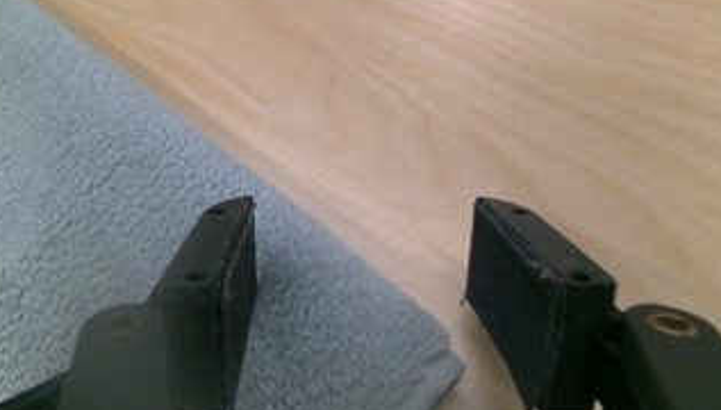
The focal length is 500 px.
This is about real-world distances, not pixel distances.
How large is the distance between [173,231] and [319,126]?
5.7cm

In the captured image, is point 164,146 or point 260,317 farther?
point 164,146

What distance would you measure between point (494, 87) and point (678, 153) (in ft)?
0.170

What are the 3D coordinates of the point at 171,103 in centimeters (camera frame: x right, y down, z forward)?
(-6.9, -3.7, 17.4)

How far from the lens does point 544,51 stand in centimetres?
16.0

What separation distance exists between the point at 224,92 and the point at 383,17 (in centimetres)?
6.3

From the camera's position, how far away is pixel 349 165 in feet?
0.490

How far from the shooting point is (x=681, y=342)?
2.50 inches

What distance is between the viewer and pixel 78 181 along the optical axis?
0.149m

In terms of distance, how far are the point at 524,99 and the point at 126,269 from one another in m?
0.123

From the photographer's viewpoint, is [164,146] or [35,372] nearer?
[35,372]

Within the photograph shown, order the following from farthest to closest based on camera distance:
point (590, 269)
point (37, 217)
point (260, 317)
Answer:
point (37, 217) → point (260, 317) → point (590, 269)

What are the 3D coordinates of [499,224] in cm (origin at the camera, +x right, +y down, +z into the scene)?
(2.4, 0.3, 8.9)

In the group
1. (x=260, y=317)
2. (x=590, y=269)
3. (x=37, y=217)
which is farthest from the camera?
(x=37, y=217)

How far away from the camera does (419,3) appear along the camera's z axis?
17.9 cm

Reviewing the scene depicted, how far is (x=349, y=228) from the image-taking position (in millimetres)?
139

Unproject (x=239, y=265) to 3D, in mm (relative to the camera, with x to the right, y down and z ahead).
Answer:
(-20, 10, 82)

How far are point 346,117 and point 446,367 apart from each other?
0.290ft

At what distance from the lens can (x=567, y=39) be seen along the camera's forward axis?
161 mm

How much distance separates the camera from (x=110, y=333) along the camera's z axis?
6.2 centimetres

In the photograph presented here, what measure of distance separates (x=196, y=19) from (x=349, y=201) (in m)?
0.111

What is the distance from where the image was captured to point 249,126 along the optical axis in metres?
0.163

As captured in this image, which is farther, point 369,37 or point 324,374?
point 369,37
